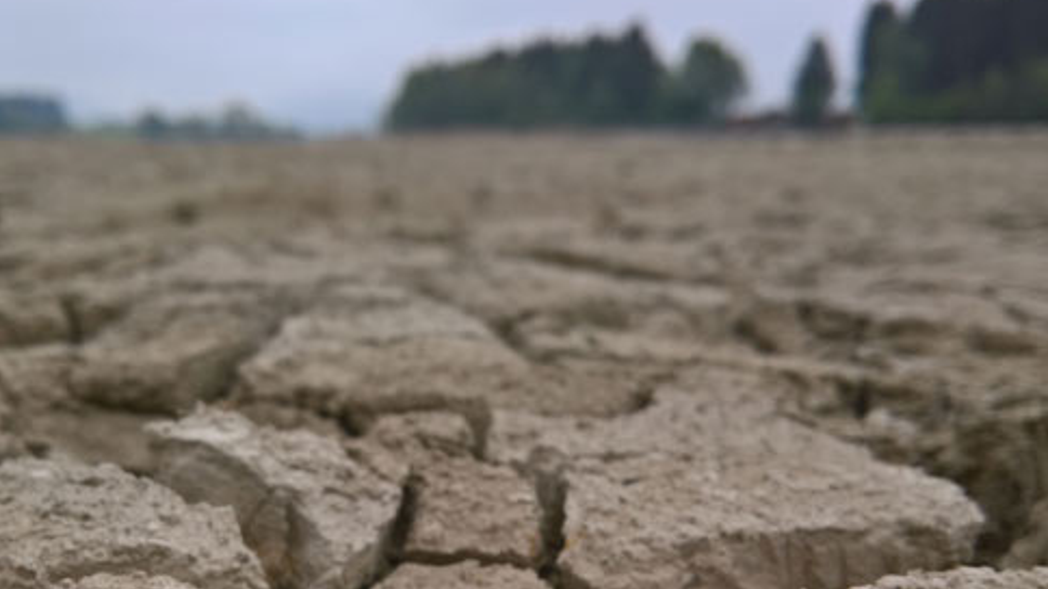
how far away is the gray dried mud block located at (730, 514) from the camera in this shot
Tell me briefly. Around 12.9 inches.
